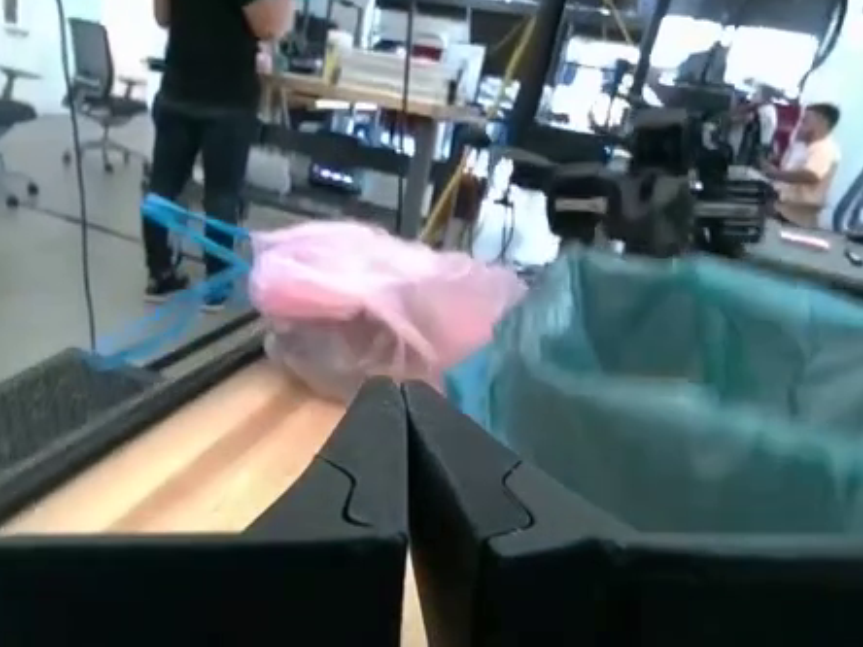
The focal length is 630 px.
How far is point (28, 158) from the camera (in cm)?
404.4
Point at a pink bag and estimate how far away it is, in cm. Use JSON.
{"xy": [378, 306], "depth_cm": 60.3}
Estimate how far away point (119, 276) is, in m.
2.790
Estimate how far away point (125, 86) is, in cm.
424.0
